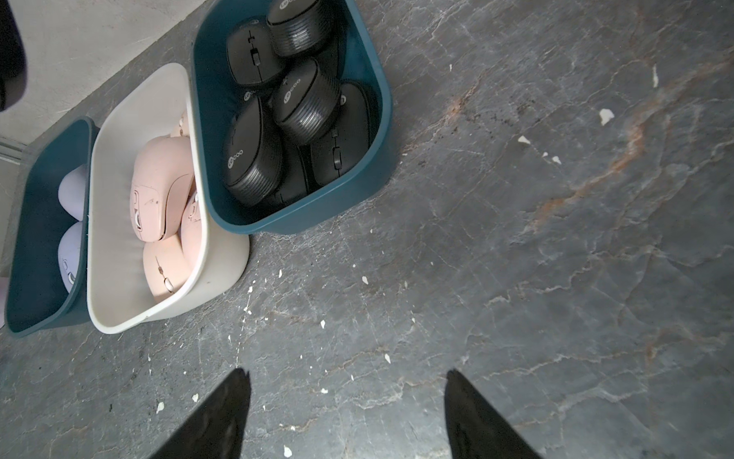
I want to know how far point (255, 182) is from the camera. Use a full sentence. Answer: Point (255, 182) is at a depth of 21.1cm.
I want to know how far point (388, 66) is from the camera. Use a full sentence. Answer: Point (388, 66) is at a depth of 26.0cm.
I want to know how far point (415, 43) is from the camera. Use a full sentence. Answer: Point (415, 43) is at a depth of 25.5cm.
